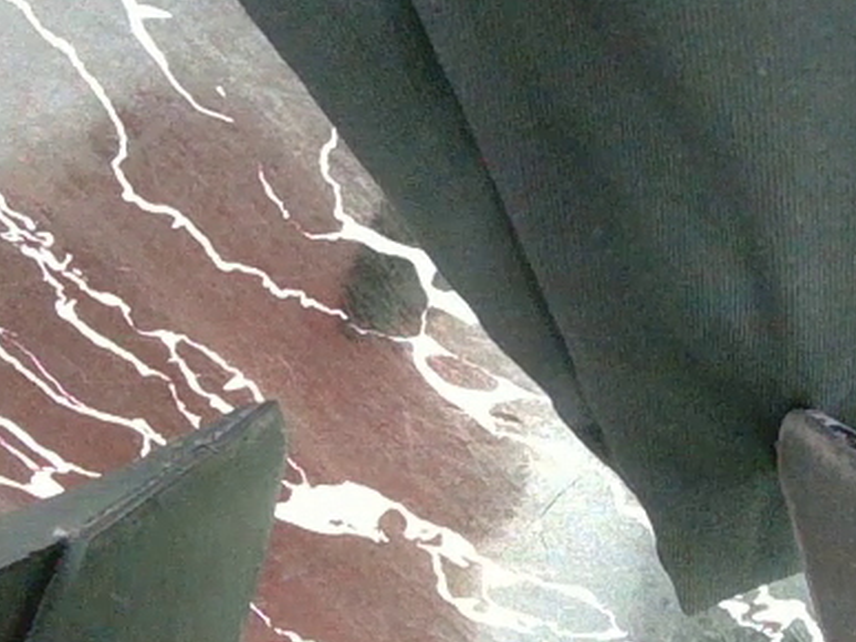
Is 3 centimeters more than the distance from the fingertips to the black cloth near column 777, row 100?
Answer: No
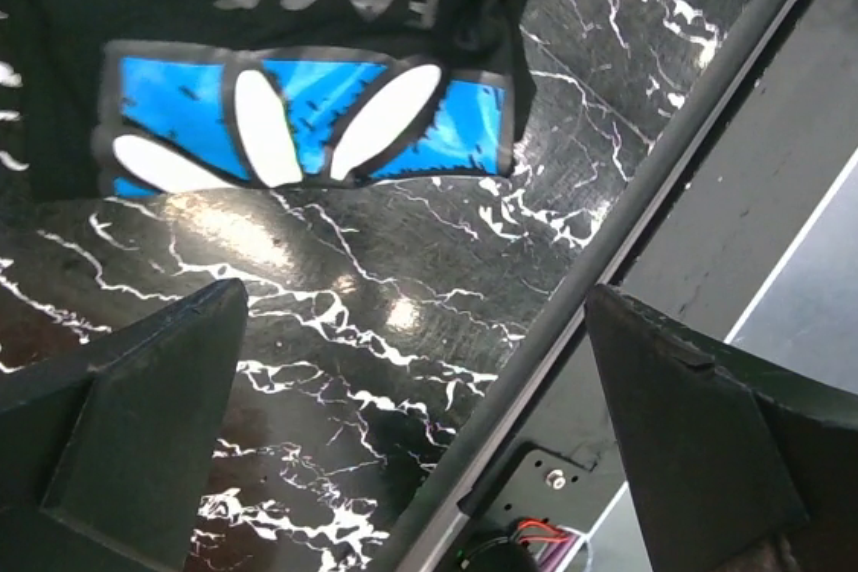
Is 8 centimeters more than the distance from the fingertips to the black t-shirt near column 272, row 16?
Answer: No
